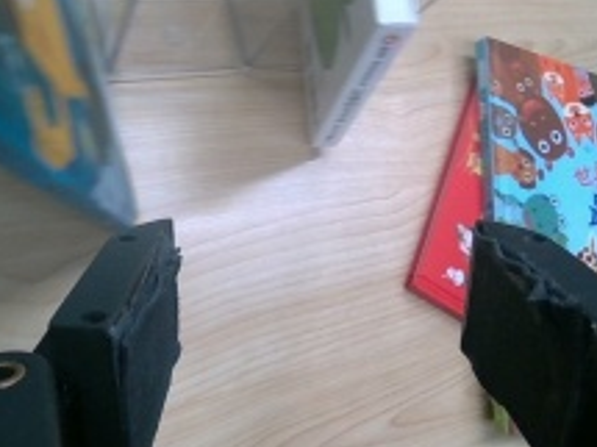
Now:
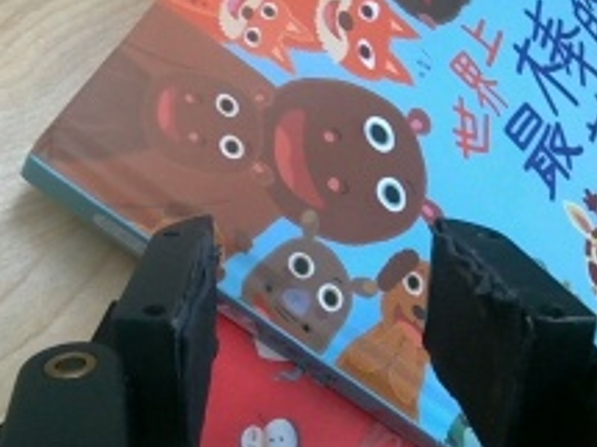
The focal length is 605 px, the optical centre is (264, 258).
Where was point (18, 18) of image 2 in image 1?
[413, 111]
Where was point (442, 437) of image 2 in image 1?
hidden
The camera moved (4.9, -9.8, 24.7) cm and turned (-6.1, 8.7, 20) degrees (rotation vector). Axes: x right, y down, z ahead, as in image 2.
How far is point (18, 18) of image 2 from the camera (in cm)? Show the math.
Match in image 1: (413, 111)
Lens distortion: small
With the camera's turn undone = (413, 111) rotated by (6.1, -8.7, -20) degrees = (253, 18)
Shift in x = 253 − 18 = 235 px
Pixels from centre = 253 − 264 = -11 px
Depth = (focal length × move right − pixels from centre × move ahead) ÷ shift = (605 × 4.9 − (-11) × 24.7) ÷ 235 = (2964.5 − (-271.7)) ÷ 235 = 3236.2 ÷ 235 = 13.8 cm
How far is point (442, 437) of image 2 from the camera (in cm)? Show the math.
Match in image 1: hidden, so can't triangulate
Estimated depth ≈ 13.7 cm
